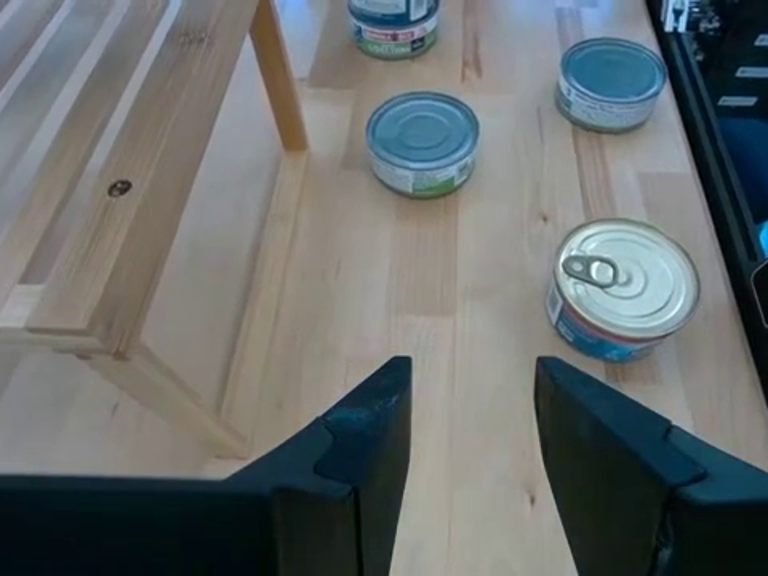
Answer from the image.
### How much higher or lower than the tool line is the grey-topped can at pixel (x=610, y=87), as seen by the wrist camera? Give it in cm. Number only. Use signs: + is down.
-6.9

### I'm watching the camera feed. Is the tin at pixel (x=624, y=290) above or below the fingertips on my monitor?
above

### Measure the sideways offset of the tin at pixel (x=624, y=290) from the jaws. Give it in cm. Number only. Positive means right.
11.4

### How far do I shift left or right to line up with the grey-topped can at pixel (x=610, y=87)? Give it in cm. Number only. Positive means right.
14.7

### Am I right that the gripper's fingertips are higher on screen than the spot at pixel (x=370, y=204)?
no

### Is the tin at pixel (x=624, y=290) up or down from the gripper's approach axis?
down

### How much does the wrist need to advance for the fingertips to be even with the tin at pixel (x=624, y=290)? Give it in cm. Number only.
19.2

